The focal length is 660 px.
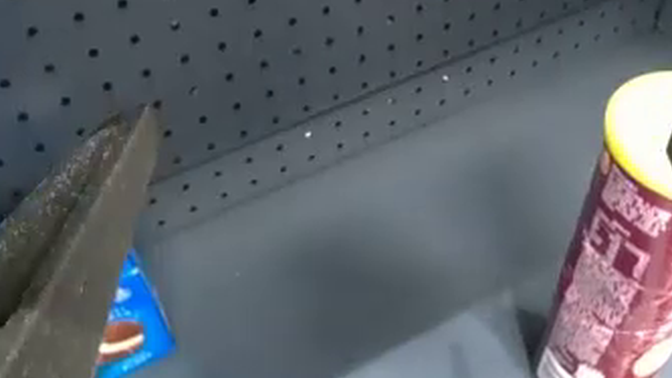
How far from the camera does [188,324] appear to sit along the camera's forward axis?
453mm

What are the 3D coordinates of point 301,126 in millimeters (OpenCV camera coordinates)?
(-25, -48, 507)

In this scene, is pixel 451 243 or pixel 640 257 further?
pixel 451 243

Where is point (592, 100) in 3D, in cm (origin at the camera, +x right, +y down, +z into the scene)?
(22.6, -7.8, 56.5)

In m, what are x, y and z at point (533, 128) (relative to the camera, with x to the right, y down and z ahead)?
(0.168, -0.051, 0.545)

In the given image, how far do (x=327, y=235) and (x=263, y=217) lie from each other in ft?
0.18

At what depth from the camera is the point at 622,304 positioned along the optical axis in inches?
11.28

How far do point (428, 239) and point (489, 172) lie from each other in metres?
0.08

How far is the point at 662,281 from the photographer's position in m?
0.26

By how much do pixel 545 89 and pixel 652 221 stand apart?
35.4 cm

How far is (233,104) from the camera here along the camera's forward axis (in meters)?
0.46

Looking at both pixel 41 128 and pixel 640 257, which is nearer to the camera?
pixel 640 257

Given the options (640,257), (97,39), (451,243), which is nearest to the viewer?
(640,257)

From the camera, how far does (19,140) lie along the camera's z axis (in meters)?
0.40

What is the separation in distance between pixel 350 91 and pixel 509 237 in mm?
162

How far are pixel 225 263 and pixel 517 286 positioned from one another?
0.687 ft

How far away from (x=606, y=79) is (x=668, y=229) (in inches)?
14.84

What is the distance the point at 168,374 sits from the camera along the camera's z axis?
0.43 m

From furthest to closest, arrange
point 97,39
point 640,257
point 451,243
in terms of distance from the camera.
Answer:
point 451,243 > point 97,39 > point 640,257

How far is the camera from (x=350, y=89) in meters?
0.50

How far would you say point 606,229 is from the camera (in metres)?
0.27

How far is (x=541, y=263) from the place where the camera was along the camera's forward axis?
1.497 ft

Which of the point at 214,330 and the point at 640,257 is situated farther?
the point at 214,330
